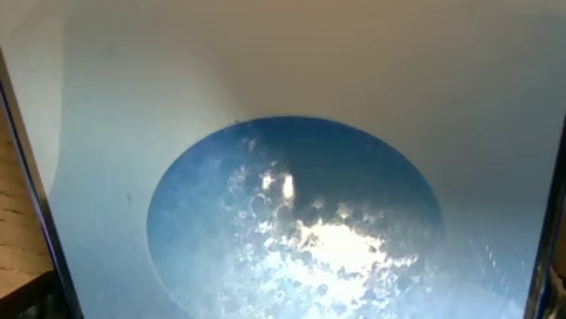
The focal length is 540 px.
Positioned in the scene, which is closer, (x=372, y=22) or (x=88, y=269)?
(x=372, y=22)

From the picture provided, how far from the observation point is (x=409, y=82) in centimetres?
6.6

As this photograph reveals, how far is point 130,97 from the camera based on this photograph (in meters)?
0.07

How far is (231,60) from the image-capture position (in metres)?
0.07

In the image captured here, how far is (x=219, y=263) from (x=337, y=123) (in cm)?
2.8

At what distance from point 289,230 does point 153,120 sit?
2.4cm

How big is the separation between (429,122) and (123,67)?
1.55 inches

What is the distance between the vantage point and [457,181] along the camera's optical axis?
0.07 metres

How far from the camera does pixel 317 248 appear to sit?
0.257ft

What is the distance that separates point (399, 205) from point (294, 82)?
0.89 inches

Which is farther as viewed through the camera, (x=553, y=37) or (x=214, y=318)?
(x=214, y=318)

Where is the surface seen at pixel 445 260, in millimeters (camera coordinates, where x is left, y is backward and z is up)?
(-24, -78, -14)

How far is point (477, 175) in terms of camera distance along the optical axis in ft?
0.23

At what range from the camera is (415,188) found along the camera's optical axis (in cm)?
7.3

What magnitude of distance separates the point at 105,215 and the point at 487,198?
2.12 inches

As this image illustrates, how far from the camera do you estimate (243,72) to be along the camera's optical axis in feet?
0.22

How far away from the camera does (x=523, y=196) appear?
7.3 centimetres

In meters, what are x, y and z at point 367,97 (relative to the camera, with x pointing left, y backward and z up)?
(-0.011, -0.067, 0.008)

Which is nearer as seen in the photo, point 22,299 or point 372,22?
point 372,22

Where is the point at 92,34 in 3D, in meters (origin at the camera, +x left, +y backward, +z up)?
(0.024, -0.066, 0.016)
